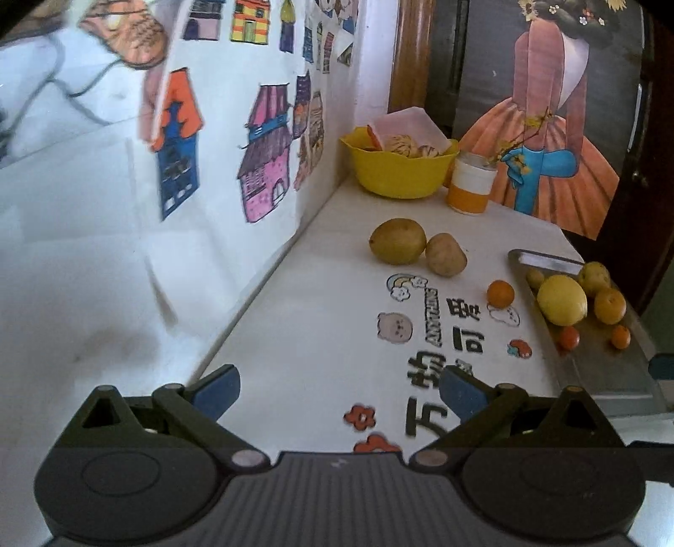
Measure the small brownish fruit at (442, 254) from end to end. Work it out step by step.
Actual span ≈ 5.0 cm
Endpoints: (432, 237), (455, 275)
Apparent span = √((455 − 432)² + (275 − 237)²) = 44 px
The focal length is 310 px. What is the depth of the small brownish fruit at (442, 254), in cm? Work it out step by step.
Distance = focal length × actual span / apparent span = 310 × 5.0 / 44 = 35.2 cm
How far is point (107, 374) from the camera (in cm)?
12.2
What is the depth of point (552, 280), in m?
0.290
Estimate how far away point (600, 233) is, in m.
0.779
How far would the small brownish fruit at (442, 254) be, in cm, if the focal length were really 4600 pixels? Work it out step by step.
Distance = focal length × actual span / apparent span = 4600 × 5.0 / 44 = 522.7 cm
